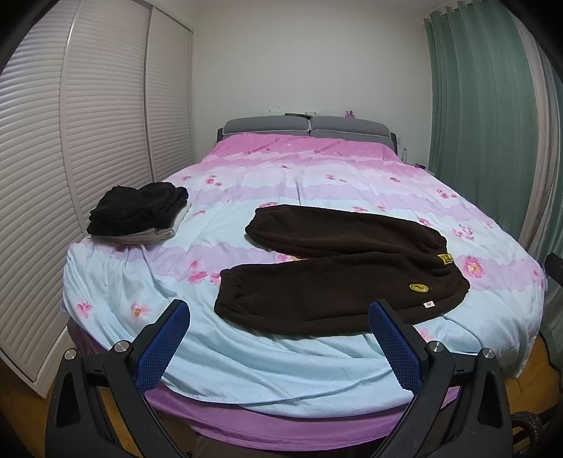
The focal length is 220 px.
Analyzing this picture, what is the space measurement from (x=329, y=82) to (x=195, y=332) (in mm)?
2642

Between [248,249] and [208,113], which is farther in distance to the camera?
[208,113]

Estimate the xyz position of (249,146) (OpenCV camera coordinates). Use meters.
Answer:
(-0.233, -0.757, 1.638)

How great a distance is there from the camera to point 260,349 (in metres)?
0.289

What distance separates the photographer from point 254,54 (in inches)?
72.33

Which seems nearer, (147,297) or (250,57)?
(147,297)

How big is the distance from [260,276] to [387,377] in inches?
11.54

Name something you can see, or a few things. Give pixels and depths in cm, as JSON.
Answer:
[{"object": "bed", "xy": [246, 366], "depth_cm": 26.6}]

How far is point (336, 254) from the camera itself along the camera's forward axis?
0.481 m

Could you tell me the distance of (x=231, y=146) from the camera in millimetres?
1653

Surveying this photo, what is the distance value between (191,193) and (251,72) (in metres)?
2.061

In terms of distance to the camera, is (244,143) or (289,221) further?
(244,143)

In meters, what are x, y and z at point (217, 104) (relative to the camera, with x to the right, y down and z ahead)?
(-0.724, -1.611, 2.167)

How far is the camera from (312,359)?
10.90 inches

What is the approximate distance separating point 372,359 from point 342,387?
6.5cm

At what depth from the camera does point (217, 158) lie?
148.5cm

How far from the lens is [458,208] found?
69.6cm

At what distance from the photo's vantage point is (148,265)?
46.1cm
